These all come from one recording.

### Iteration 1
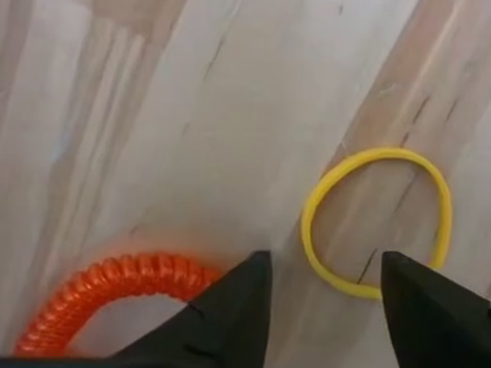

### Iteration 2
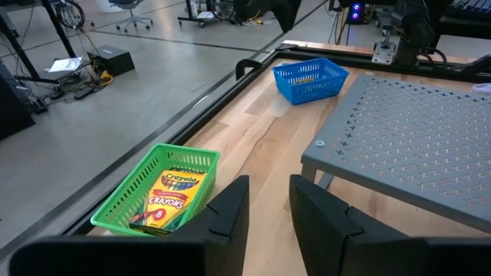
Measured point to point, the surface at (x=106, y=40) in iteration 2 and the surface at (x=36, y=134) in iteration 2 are two thousand five hundred seventeen millimetres apart.
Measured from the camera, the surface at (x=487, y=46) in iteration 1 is ninety-four millimetres away.
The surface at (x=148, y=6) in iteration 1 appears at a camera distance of eighty-five millimetres.
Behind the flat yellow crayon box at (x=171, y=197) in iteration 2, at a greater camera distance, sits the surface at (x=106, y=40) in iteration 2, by three thousand six hundred forty-six millimetres.
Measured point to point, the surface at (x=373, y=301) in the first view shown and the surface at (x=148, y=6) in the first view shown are ninety-two millimetres apart.
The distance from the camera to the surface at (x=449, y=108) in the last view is two hundred ninety millimetres.
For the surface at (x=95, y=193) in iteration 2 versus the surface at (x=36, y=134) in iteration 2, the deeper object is the surface at (x=36, y=134) in iteration 2.
